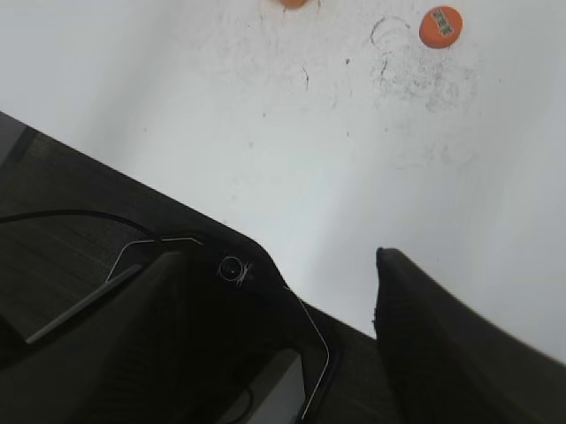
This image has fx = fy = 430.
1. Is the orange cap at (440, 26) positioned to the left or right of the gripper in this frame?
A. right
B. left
A. right
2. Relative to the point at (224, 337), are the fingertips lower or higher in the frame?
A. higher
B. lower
A. higher
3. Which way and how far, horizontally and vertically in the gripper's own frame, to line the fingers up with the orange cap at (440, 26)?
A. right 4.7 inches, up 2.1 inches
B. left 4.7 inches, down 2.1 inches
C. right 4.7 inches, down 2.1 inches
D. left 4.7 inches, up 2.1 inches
A. right 4.7 inches, up 2.1 inches
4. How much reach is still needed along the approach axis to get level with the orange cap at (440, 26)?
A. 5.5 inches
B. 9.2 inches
B. 9.2 inches
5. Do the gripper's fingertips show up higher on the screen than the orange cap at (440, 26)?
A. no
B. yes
A. no
